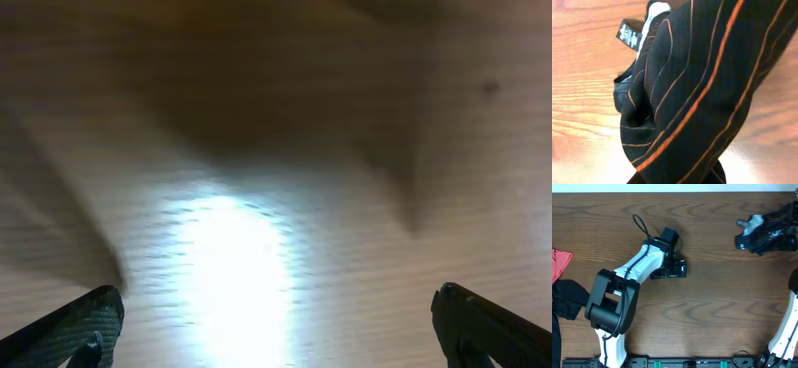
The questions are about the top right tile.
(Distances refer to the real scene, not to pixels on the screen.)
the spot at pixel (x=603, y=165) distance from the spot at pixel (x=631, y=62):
220 mm
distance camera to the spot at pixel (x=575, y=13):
279 mm
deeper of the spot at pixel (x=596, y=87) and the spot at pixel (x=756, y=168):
the spot at pixel (x=596, y=87)
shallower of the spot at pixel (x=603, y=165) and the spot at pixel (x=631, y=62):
the spot at pixel (x=631, y=62)
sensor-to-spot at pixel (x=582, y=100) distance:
314 mm
